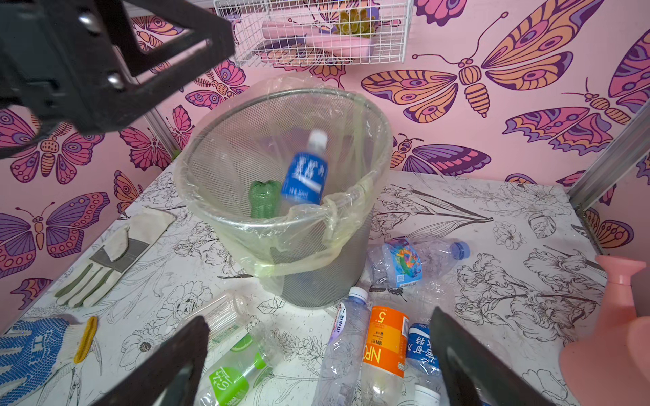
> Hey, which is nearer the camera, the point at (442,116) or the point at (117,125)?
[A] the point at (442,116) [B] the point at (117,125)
B
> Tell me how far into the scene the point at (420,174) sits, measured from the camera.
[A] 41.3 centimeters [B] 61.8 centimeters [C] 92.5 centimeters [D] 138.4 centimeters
B
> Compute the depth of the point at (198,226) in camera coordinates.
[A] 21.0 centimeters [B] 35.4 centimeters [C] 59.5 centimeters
C
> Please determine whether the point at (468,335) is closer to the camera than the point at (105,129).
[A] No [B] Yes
B
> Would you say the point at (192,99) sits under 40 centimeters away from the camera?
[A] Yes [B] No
B
